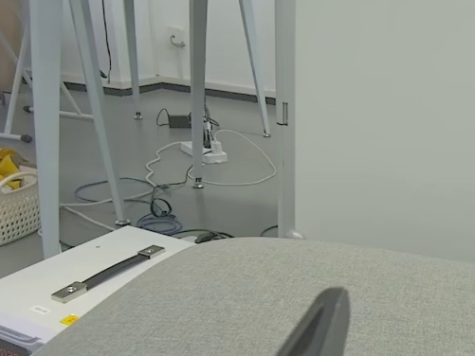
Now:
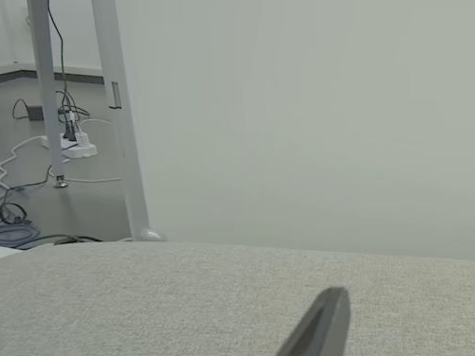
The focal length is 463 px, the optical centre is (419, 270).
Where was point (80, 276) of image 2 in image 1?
[272, 264]
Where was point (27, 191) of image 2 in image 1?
[170, 189]
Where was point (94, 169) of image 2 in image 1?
[223, 174]
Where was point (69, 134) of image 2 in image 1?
[206, 142]
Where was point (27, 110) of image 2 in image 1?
[169, 118]
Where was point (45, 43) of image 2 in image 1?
[201, 61]
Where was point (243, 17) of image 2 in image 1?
[401, 51]
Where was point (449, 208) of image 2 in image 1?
out of view
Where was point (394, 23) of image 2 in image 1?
out of view
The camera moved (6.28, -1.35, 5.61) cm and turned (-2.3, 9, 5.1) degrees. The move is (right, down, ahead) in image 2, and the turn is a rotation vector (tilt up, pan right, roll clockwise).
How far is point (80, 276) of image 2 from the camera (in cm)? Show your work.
Match in image 1: (272, 264)
Lens distortion: too large to triangulate
Depth by eye ≈ 37.4 cm
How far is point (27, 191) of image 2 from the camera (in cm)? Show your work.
Match in image 1: (170, 189)
Lens distortion: too large to triangulate
Depth by eye ≈ 136.0 cm
